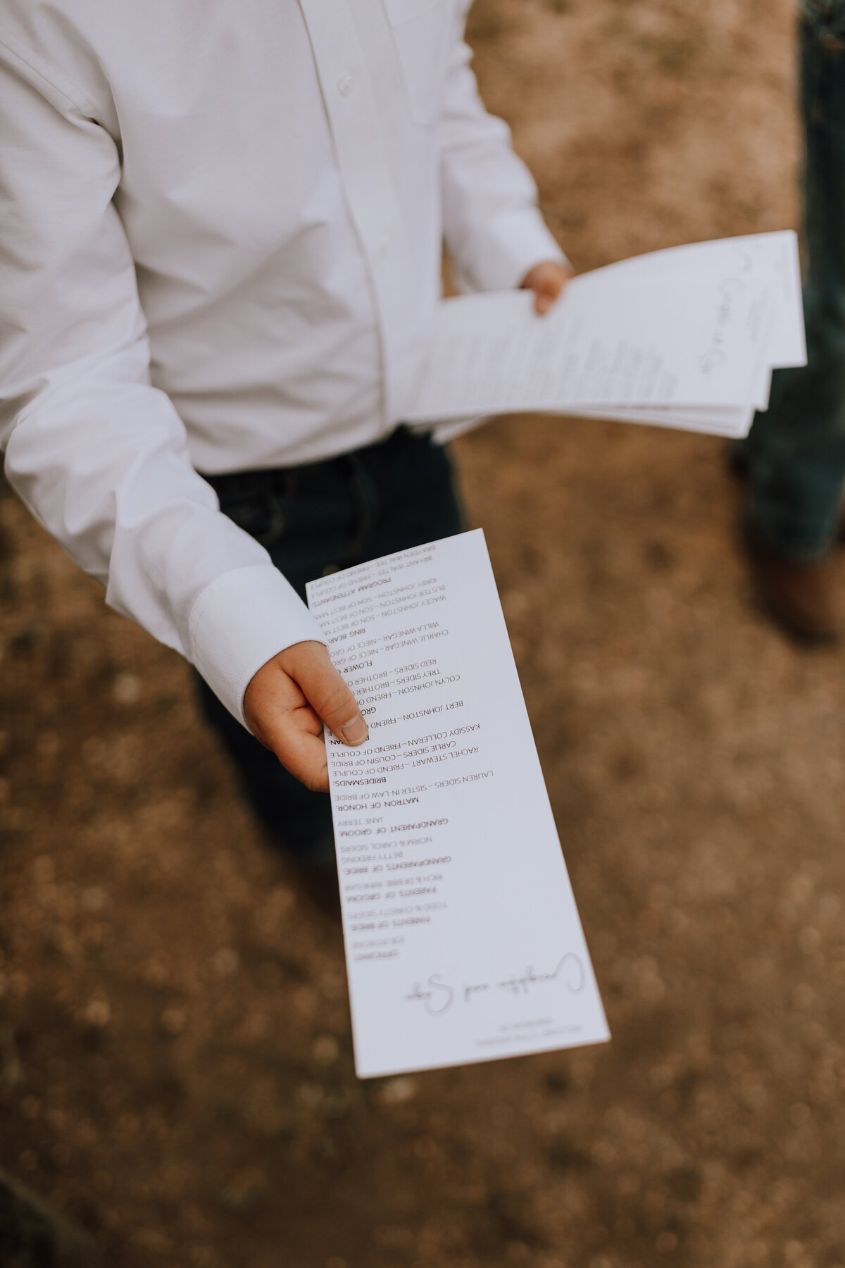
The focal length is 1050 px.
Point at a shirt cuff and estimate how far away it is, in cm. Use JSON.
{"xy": [245, 629], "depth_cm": 45.2}
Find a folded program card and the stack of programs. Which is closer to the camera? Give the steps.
Folded program card: pixel (445, 827), depth ≈ 43.0 cm
Stack of programs: pixel (629, 342), depth ≈ 62.9 cm
Depths: 43.0 < 62.9
Answer: folded program card
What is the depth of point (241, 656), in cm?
45.3
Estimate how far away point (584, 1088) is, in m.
0.866
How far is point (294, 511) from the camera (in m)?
0.643
